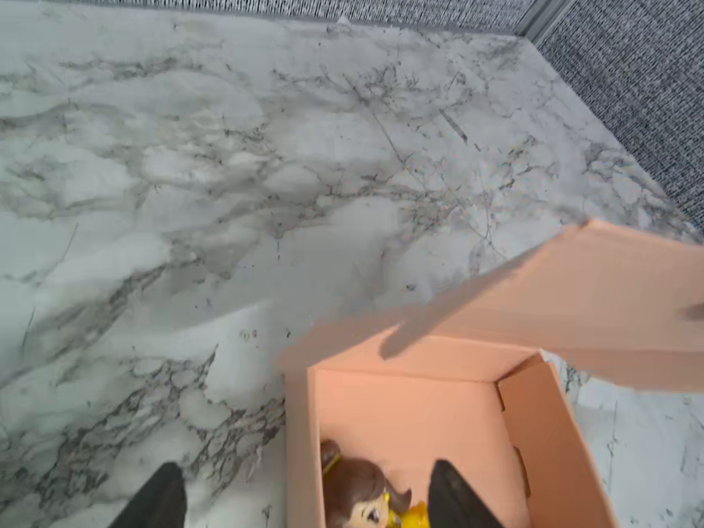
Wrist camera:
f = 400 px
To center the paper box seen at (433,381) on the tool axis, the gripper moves 80 mm to the right and 86 mm down.
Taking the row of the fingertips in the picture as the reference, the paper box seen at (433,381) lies above it.
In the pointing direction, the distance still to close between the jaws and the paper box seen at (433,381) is 121 mm.
